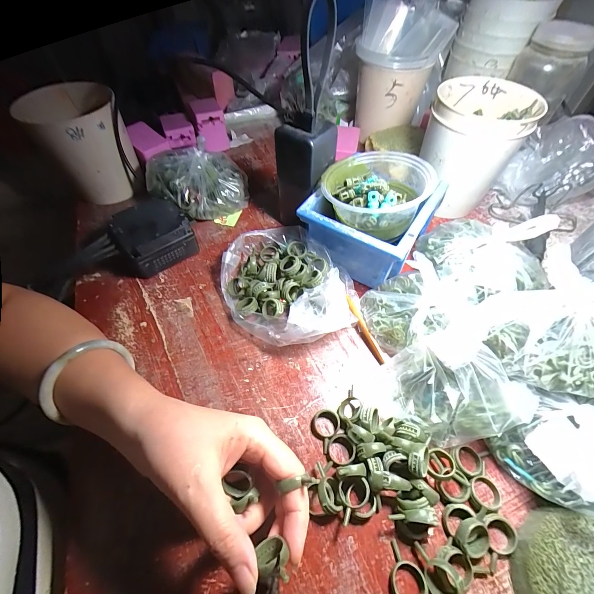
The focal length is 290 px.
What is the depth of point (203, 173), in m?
0.382
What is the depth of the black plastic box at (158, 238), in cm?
36.1
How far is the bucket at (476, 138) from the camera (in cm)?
38.2
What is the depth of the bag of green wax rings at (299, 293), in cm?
32.1
